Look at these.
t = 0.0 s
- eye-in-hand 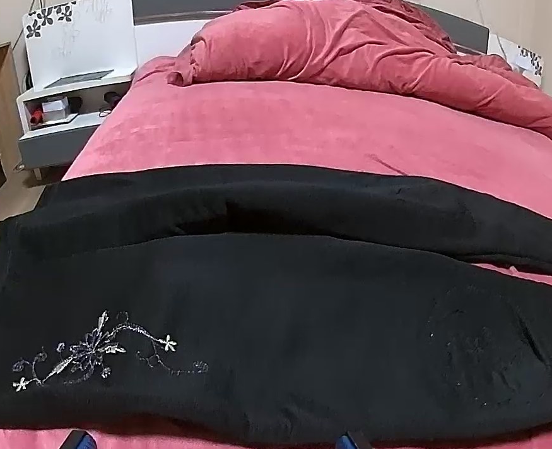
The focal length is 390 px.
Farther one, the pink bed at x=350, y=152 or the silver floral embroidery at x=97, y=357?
the pink bed
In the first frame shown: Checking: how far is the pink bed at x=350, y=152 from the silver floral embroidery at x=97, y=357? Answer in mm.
roughly 505mm
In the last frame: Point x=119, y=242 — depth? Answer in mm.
roughly 350mm
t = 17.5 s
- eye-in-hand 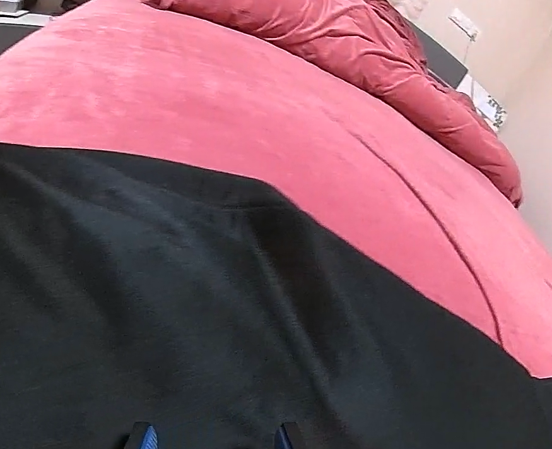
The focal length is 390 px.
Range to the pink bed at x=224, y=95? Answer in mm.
roughly 424mm
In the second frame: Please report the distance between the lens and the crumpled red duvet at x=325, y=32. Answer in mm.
roughly 1047mm
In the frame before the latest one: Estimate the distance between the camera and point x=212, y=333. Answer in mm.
roughly 264mm
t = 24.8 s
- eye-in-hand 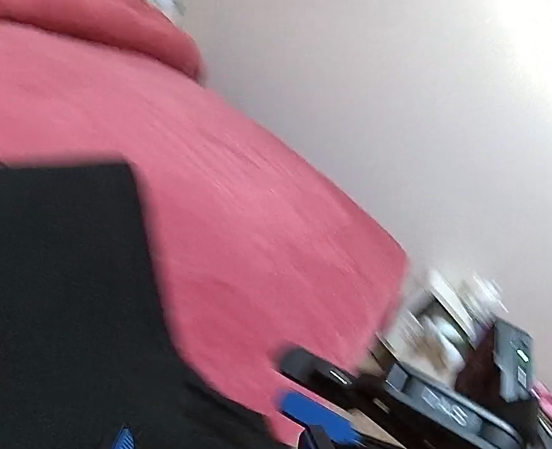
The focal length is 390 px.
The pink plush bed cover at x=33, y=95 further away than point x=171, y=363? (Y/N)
Y
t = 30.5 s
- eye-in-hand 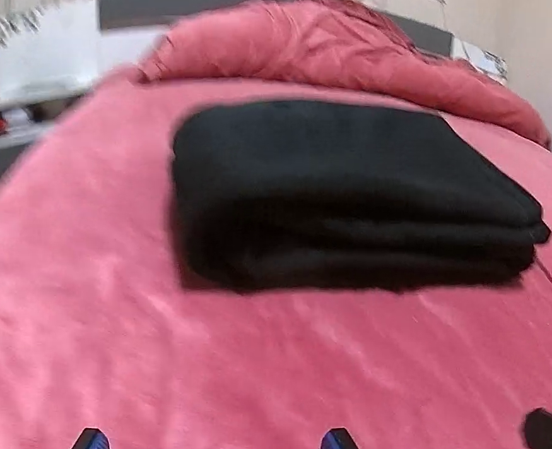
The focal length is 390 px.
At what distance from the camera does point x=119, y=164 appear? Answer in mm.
roughly 422mm
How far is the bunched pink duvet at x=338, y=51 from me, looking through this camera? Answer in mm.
roughly 1172mm
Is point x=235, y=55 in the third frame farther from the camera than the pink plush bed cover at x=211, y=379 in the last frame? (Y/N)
Y
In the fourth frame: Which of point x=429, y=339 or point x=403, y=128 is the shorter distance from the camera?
point x=429, y=339
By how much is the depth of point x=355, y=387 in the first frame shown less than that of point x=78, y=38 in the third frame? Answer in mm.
753mm
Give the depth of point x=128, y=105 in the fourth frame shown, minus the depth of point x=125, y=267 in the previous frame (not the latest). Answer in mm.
497mm
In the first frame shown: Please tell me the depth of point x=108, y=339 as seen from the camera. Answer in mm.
roughly 248mm
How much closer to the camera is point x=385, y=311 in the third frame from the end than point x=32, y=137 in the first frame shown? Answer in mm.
1219mm
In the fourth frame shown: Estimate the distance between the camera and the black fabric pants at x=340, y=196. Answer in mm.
roughly 219mm
